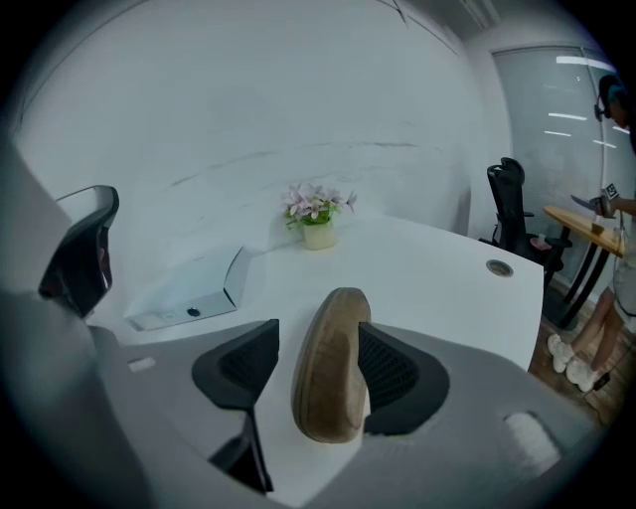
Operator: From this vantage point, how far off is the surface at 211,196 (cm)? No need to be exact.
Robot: 38 centimeters
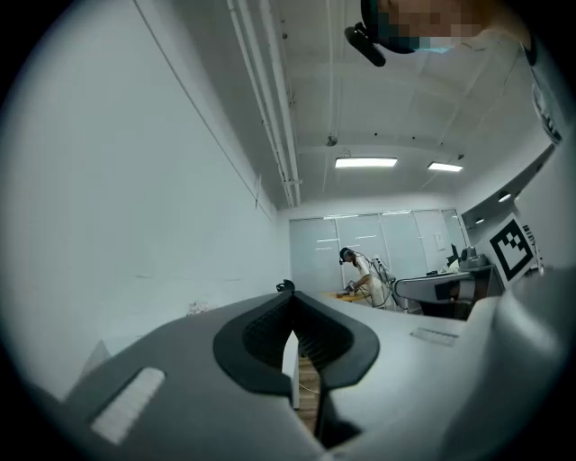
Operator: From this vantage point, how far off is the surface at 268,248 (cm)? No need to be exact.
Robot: 226 centimeters
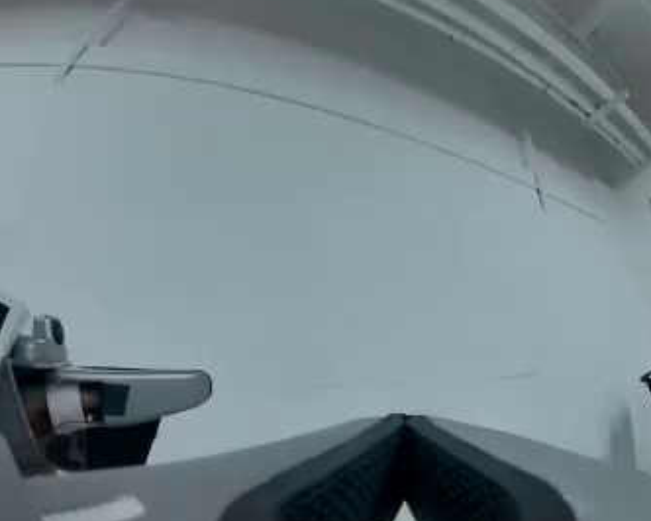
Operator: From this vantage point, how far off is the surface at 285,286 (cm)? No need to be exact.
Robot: 92 centimeters
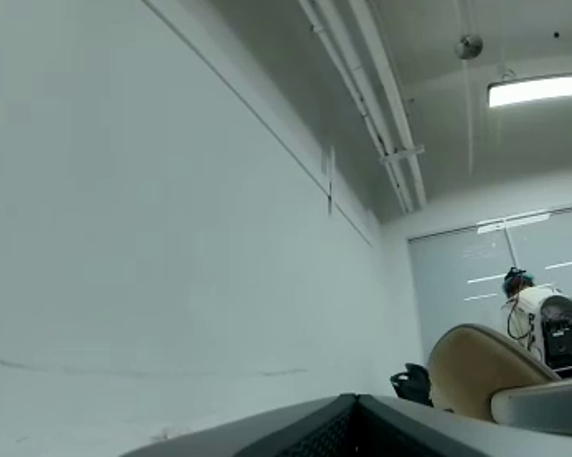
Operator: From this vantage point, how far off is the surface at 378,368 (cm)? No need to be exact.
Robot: 158 centimeters
